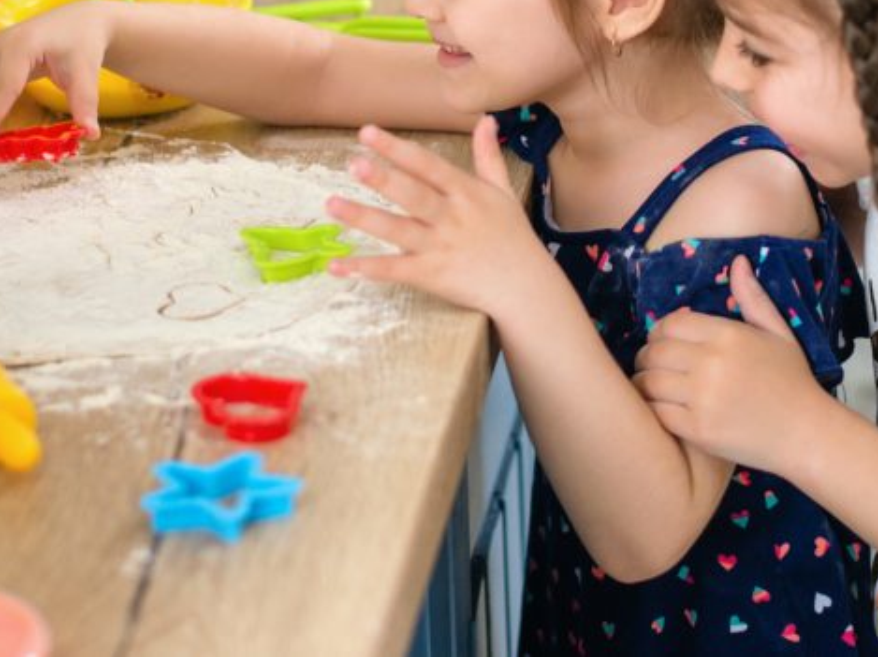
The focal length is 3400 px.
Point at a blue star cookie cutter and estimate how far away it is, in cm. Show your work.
Pixel: (218, 496)
Edges: (141, 502), (300, 487)
Size in the image = √((300 − 141)² + (502 − 487)²) = 160 px
Real size ≈ 7.3 cm
Distance from the camera = focal length × real size / size in the image = 3400 × 7.3 / 160 = 155.1 cm
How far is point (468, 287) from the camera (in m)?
1.760
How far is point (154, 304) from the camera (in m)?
1.756
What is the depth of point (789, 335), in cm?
182.5
